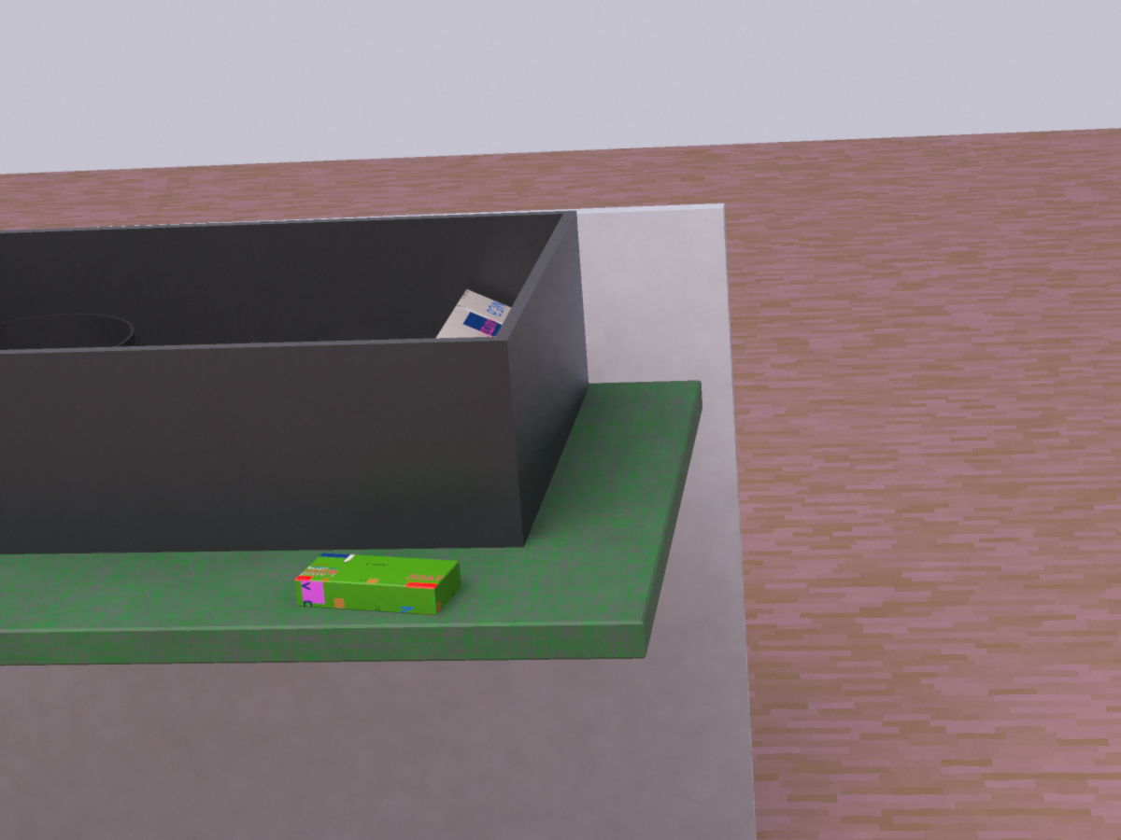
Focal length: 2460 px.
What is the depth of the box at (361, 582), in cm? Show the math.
Real size: about 12.2 cm
Opposite edges: (295, 579), (458, 588)
Size in the image = sqrt((458 - 295)^2 + (588 - 579)^2) = 163 px
Distance from the camera = focal length * real size / size in the image = 2460 * 12.2 / 163 = 184.1 cm
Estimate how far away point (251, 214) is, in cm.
616.0
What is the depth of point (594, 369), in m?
2.56
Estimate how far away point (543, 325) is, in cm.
204.8
